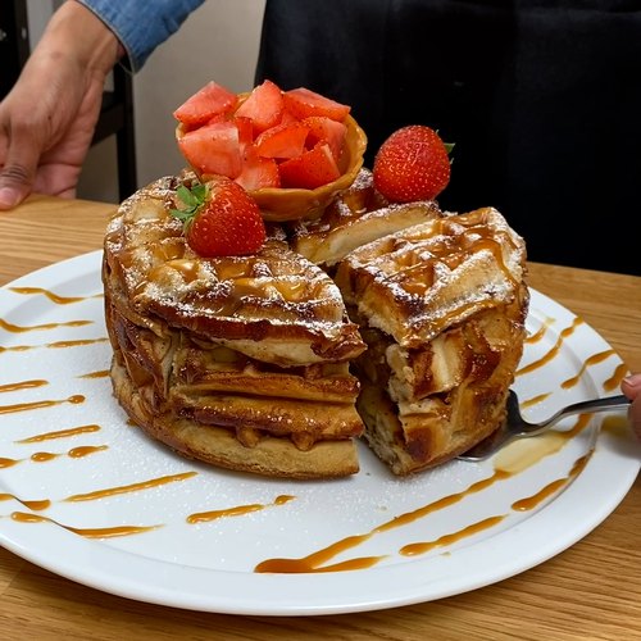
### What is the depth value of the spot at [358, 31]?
93.4 cm.

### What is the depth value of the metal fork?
66.2 cm.

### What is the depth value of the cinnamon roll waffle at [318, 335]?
60.5 cm.

